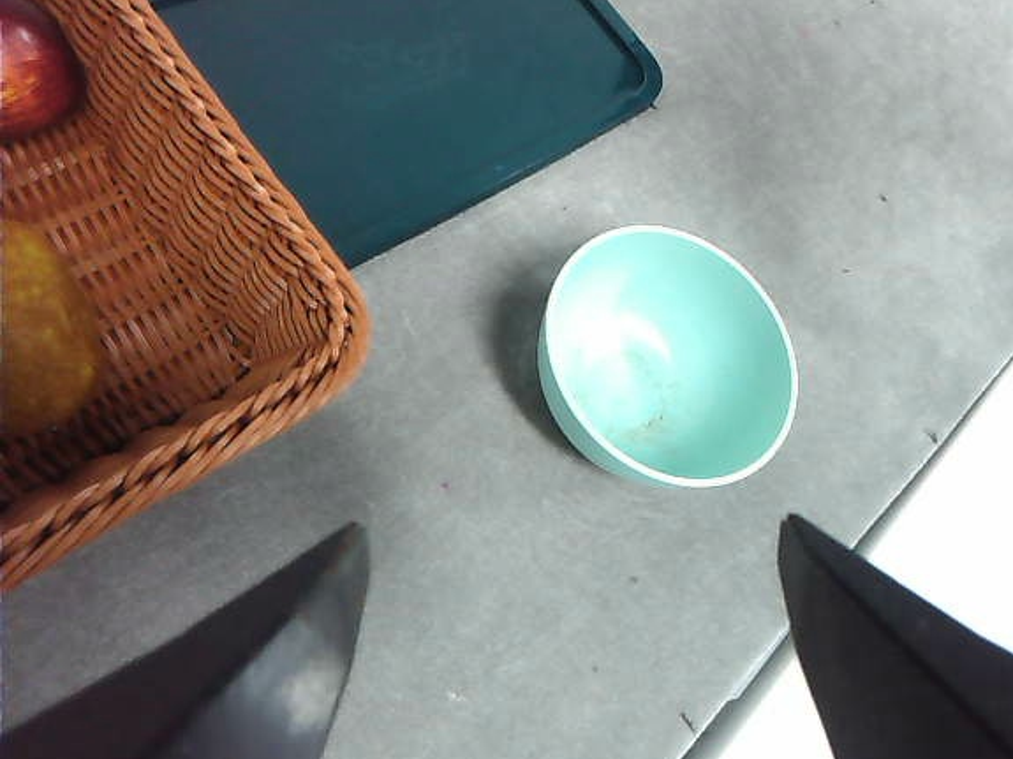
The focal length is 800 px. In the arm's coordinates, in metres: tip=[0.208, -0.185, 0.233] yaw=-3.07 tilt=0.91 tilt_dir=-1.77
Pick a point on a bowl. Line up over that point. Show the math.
Bowl: pixel (666, 356)
Spot straight below the gripper: (398, 693)
Offset right in the image: about 0.117 m
Offset up in the image: about 0.159 m
Image right, in the arm's axes = (cos(yaw), sin(yaw)) = (cos(-3.07), sin(-3.07)) = (-0.997, -0.072)
Image up, in the arm's axes = (-sin(yaw), cos(yaw)) = (0.072, -0.997)
Move = offset right * image right + offset up * image up = 0.117 * (-0.997, -0.072) + 0.159 * (0.072, -0.997) = (-0.105, -0.167) m
New position = tip + move = (0.208, -0.185) + (-0.105, -0.167) = (0.103, -0.352) m
Length of the move = sqrt((-0.105)^2 + (-0.167)^2) = 0.197 m
Lined up before moving (within 0.02 m)? 0.197 >= 0.02, so no
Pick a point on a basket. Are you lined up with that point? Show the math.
Basket: pixel (161, 296)
Spot straight below the gripper: (398, 693)
Offset right in the image: about -0.109 m
Offset up in the image: about 0.138 m
Image right, in the arm's axes = (cos(yaw), sin(yaw)) = (cos(-3.07), sin(-3.07)) = (-0.997, -0.072)
Image up, in the arm's axes = (-sin(yaw), cos(yaw)) = (0.072, -0.997)
Move = offset right * image right + offset up * image up = -0.109 * (-0.997, -0.072) + 0.138 * (0.072, -0.997) = (0.119, -0.130) m
New position = tip + move = (0.208, -0.185) + (0.119, -0.130) = (0.327, -0.315) m
Length of the move = sqrt(0.119^2 + (-0.130)^2) = 0.176 m
Lined up (within 0.02 m)? 0.176 >= 0.02, so no
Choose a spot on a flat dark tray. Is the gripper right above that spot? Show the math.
Flat dark tray: pixel (404, 74)
Spot straight below the gripper: (398, 693)
Offset right in the image: about -0.029 m
Offset up in the image: about 0.288 m
Image right, in the arm's axes = (cos(yaw), sin(yaw)) = (cos(-3.07), sin(-3.07)) = (-0.997, -0.072)
Image up, in the arm's axes = (-sin(yaw), cos(yaw)) = (0.072, -0.997)
Move = offset right * image right + offset up * image up = -0.029 * (-0.997, -0.072) + 0.288 * (0.072, -0.997) = (0.050, -0.285) m
New position = tip + move = (0.208, -0.185) + (0.050, -0.285) = (0.258, -0.470) m
Length of the move = sqrt(0.050^2 + (-0.285)^2) = 0.289 m
Lined up (within 0.02 m)? 0.289 >= 0.02, so no
